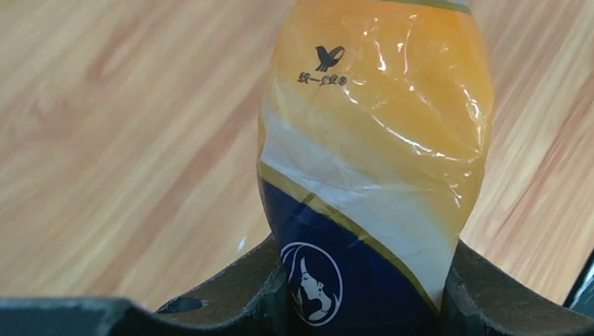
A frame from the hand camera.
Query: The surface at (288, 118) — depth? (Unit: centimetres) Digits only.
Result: 8.2
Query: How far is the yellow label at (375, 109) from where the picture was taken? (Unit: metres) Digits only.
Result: 0.076
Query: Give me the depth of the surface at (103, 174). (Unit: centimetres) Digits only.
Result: 33.1
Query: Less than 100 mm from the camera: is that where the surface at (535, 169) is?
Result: No
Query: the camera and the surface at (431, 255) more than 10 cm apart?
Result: No
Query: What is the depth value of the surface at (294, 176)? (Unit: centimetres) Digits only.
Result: 8.3
